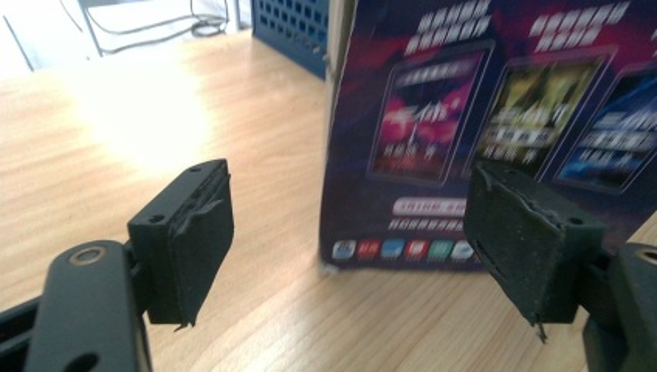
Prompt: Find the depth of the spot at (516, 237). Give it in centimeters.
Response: 8 cm

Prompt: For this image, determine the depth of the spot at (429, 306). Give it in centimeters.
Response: 20 cm

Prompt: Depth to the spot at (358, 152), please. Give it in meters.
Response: 0.16 m

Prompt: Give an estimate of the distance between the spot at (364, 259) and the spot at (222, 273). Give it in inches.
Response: 3 in

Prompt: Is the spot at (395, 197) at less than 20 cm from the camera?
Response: yes

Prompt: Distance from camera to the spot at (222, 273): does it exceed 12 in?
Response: no

